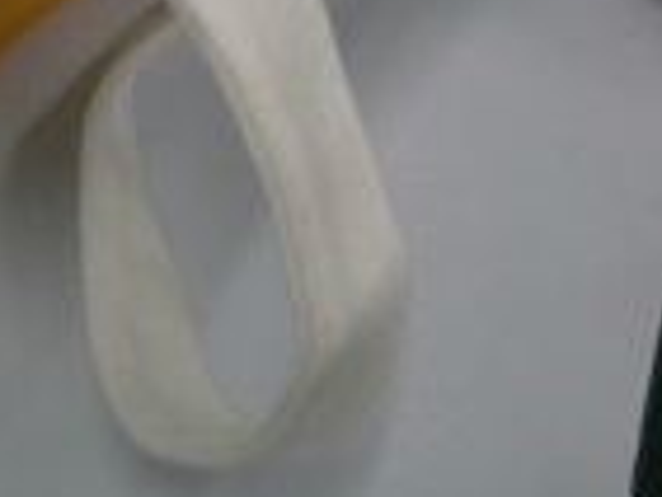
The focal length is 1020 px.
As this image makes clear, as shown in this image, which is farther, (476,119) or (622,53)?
(622,53)

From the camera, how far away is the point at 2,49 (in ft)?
0.67

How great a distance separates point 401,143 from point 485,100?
0.089ft

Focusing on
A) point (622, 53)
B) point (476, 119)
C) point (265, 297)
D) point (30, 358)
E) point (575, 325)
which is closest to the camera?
point (30, 358)

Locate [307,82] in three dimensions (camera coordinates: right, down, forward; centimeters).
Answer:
(-0.3, -2.1, 12.9)

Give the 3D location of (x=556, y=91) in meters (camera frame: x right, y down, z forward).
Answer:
(0.049, -0.036, 0.252)

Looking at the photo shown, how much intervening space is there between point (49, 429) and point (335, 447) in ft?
0.16

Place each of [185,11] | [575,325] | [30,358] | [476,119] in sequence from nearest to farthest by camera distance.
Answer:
1. [185,11]
2. [30,358]
3. [575,325]
4. [476,119]

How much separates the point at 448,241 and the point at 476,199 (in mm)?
14

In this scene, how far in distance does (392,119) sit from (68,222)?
0.257 feet

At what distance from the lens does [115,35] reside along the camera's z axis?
21.7 centimetres

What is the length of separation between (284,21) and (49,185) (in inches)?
3.12

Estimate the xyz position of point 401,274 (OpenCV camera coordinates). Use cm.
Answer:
(0.9, 0.3, 14.2)

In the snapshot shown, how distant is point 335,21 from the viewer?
24.2cm

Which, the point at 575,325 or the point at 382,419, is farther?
the point at 575,325

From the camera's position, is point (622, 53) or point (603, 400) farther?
point (622, 53)

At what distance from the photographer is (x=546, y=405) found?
19.9cm

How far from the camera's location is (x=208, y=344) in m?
0.18

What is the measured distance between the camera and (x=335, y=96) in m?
0.13

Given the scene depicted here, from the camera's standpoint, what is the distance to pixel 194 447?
0.530 ft

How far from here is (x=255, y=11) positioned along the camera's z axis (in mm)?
125

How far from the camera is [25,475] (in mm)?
155
